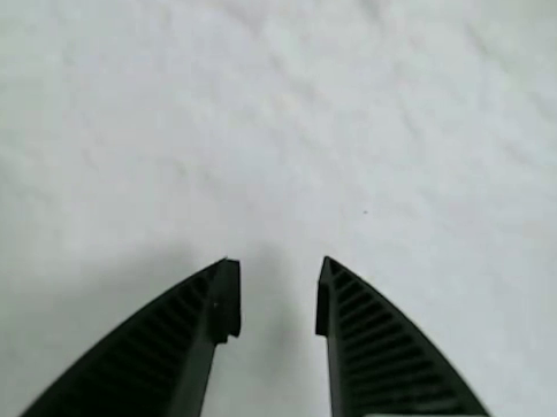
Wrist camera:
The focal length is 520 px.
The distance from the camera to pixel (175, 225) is 14.5 cm.
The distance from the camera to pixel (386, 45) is 14.8 cm.
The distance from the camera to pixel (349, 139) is 14.5 cm.
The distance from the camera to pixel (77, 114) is 15.0 cm.
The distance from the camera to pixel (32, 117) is 15.1 cm.
